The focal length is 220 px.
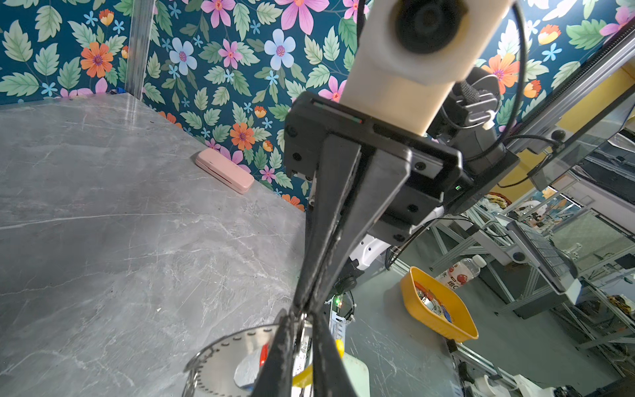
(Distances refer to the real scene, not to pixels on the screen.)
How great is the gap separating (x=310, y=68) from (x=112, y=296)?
2.071 ft

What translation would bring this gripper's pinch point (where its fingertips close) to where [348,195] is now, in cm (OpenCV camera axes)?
(2.3, -5.4, 1.9)

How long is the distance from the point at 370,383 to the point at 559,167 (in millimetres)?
660

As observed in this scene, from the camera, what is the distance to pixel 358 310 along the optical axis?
1.896 ft

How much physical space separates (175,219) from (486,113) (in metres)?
0.55

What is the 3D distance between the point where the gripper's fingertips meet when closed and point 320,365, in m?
0.03

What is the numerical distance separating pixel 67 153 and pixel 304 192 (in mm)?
594

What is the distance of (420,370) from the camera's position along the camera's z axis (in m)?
0.55

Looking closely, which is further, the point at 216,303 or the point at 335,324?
the point at 335,324

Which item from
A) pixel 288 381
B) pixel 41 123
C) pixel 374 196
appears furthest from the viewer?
pixel 41 123

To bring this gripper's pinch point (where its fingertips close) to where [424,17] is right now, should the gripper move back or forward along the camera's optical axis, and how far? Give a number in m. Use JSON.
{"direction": "back", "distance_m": 0.026}

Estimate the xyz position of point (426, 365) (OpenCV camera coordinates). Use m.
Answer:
(0.319, 0.401, 0.577)

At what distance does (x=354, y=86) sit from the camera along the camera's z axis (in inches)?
4.79

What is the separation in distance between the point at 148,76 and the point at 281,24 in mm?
464

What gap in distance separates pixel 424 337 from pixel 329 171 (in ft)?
2.42

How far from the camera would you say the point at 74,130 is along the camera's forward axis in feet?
1.62

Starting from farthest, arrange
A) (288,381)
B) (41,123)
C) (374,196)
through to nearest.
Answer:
(41,123) → (374,196) → (288,381)

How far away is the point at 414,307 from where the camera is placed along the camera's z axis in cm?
65.2

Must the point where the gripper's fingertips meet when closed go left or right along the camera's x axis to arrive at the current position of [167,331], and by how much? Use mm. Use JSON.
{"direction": "left", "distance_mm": 212}

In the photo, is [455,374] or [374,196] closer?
[374,196]

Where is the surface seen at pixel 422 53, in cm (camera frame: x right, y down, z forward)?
(4.0, -4.7, 7.6)

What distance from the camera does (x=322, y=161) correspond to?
0.12m

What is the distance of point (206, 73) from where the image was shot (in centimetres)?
67.2

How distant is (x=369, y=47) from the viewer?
81mm

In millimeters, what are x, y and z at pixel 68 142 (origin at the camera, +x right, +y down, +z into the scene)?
(-498, -117, 467)

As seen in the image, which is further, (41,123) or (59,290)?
(41,123)

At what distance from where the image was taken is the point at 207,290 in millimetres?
418
